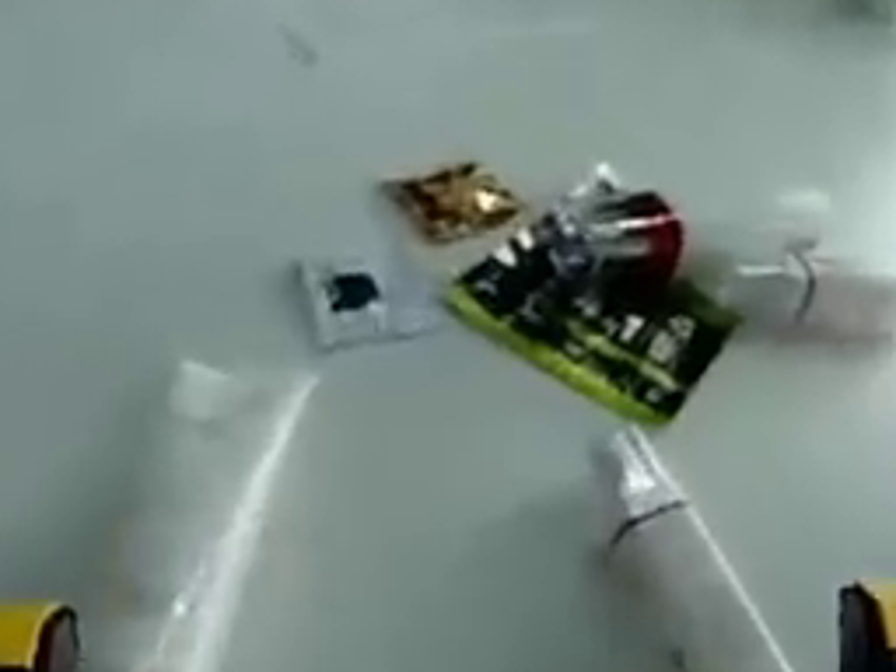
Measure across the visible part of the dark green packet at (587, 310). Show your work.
True size ≈ 11.3 cm
Edge pixels: (496, 256), (697, 376)
Size in the image = sqrt((697 - 496)^2 + (376 - 256)^2) = 234 px
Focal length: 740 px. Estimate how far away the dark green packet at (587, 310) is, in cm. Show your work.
Distance = focal length * true size / size in the image = 740 * 11.3 / 234 = 35.7 cm
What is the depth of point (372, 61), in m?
0.561
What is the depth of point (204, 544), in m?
0.212
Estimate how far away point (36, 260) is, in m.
0.339
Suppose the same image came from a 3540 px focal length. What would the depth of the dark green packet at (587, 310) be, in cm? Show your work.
Distance = focal length * true size / size in the image = 3540 * 11.3 / 234 = 170.9 cm
